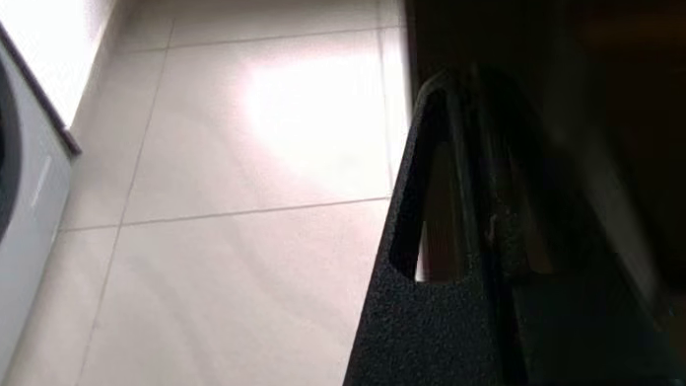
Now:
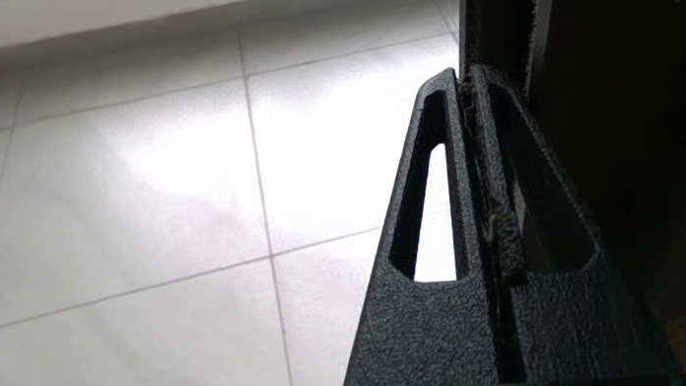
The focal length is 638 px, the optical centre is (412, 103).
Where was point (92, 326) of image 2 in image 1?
[228, 235]
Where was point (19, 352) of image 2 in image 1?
[165, 247]
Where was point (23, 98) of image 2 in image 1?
[179, 24]
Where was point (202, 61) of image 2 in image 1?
[341, 10]
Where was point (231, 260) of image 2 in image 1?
[355, 196]
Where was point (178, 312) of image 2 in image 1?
[305, 235]
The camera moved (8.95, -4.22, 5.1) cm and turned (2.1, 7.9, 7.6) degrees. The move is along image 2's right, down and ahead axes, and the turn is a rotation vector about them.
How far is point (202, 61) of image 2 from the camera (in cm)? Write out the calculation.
Same point in image 1: (341, 10)
Lens distortion: small
Without the rotation = (341, 10) rotated by (-2.1, -7.9, -7.6) degrees = (240, 48)
Parallax in x = 240 - 202 = 38 px
Pixels from centre = 240 - 412 = -172 px
Depth = (focal length × move right - pixels from centre × move ahead) / parallax = (638 × 8.95 - (-172) × 5.1) / 38 = (5710.1 - (-877.2)) / 38 = 6587.3 / 38 = 173.3 cm
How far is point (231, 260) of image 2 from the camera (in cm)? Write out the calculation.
Same point in image 1: (355, 196)
Lens distortion: small
Without the rotation = (355, 196) rotated by (-2.1, -7.9, -7.6) degrees = (279, 235)
Parallax in x = 279 - 231 = 48 px
Pixels from centre = 279 - 412 = -133 px
Depth = (focal length × move right - pixels from centre × move ahead) / parallax = (638 × 8.95 - (-133) × 5.1) / 48 = (5710.1 - (-678.3)) / 48 = 6388.4 / 48 = 133.1 cm
